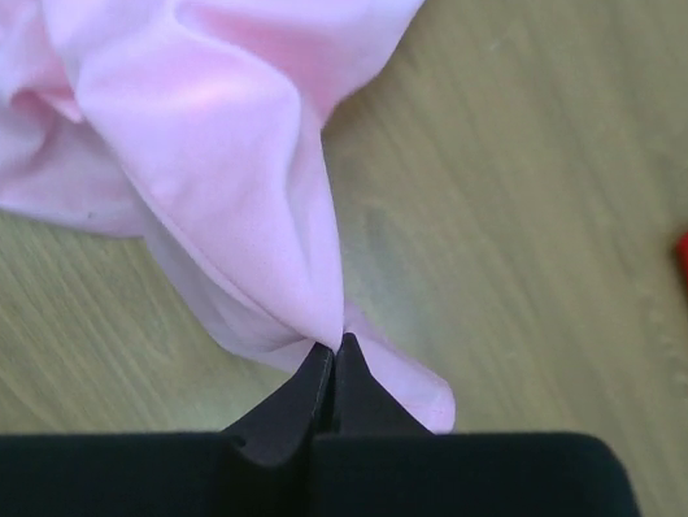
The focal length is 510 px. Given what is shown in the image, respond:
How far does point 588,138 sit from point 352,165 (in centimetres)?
16.1

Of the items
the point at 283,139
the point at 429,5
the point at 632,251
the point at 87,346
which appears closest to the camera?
the point at 283,139

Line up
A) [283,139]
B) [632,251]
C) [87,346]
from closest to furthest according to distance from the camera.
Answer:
[283,139], [87,346], [632,251]

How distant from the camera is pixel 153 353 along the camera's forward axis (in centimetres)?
29.1

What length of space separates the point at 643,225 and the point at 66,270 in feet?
1.198

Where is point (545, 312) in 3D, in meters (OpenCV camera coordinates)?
(0.134, 0.036, 0.334)

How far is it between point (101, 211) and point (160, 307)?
0.060 metres

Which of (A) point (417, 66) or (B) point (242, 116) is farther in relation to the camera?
(A) point (417, 66)

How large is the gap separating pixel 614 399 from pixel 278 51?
313mm

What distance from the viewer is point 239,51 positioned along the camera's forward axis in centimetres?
22.6

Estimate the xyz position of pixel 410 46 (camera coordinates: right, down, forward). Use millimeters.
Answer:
(41, -128, 311)

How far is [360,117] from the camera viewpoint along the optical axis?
0.307 m

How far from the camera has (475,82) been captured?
31.9 cm

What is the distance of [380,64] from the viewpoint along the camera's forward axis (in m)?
0.297

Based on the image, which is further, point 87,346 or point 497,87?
point 497,87

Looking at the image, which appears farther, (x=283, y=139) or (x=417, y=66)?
(x=417, y=66)

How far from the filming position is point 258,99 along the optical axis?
0.217 meters

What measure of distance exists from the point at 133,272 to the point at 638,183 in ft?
1.080

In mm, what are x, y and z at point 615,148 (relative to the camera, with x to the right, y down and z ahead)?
(183, -74, 338)

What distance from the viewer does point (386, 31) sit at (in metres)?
0.288

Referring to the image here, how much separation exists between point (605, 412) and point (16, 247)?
1.254 ft

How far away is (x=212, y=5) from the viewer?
234 mm

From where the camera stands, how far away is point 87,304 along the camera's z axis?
0.930 feet
